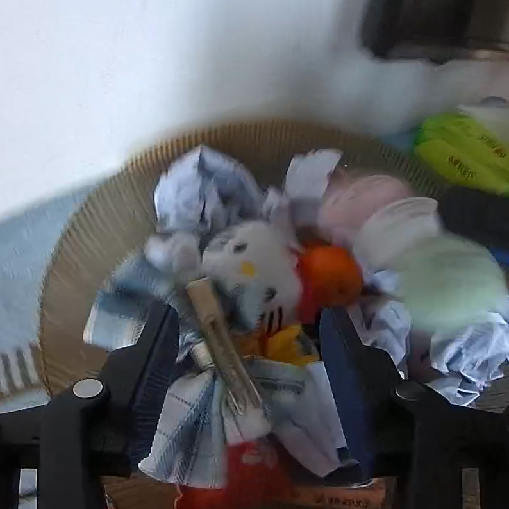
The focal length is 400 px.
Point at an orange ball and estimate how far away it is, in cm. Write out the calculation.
Position in the image: (331, 276)
Edges: (300, 282), (363, 283)
Apparent size = sqrt((363 - 300)^2 + (283 - 282)^2) = 63 px
Actual size ≈ 2.8 cm
Depth = focal length * actual size / apparent size = 400 * 2.8 / 63 = 17.8 cm
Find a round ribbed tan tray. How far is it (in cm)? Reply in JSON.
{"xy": [70, 261], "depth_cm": 17.3}
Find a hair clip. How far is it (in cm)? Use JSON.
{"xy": [215, 329], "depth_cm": 13.5}
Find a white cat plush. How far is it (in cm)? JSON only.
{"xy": [250, 261], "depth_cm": 16.4}
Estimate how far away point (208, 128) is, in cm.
24.9
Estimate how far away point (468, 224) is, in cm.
11.8
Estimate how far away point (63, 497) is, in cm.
4.7
